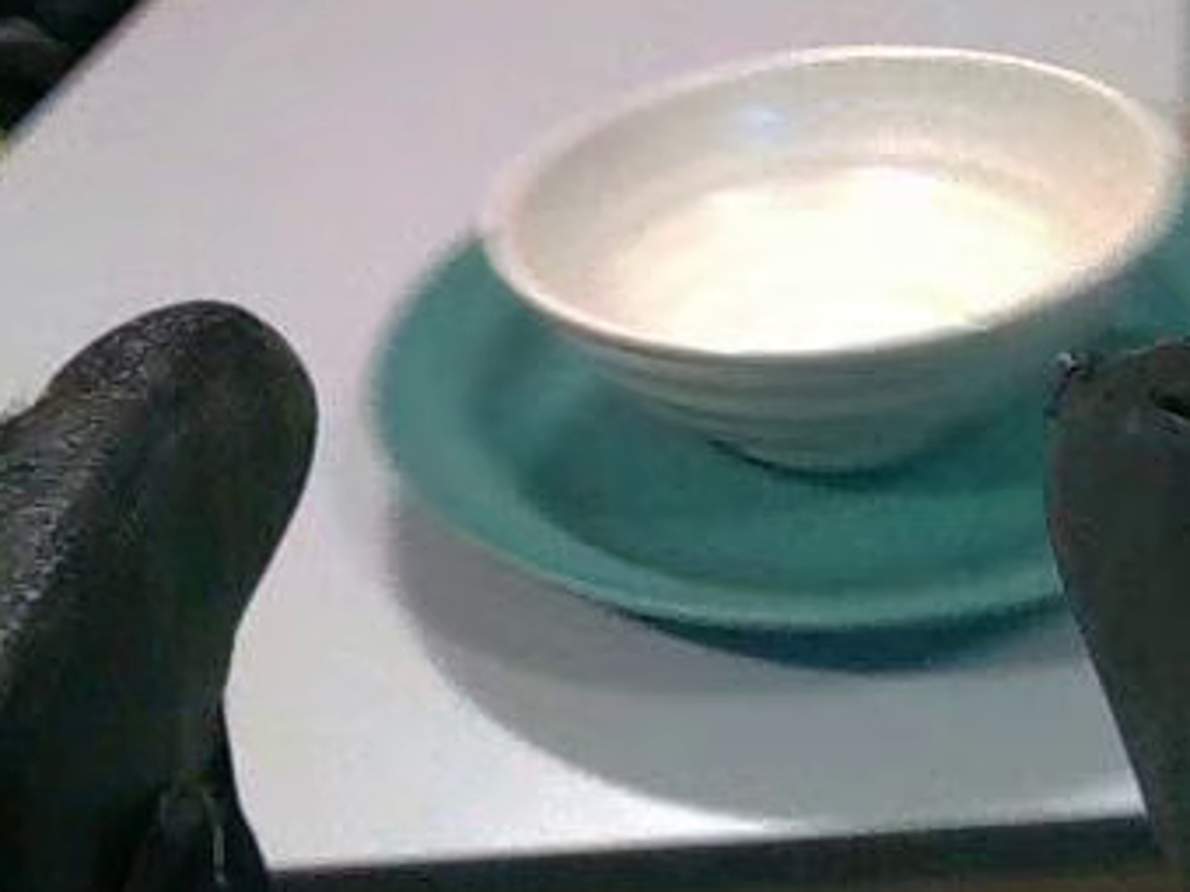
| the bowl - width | 13.8 cm |
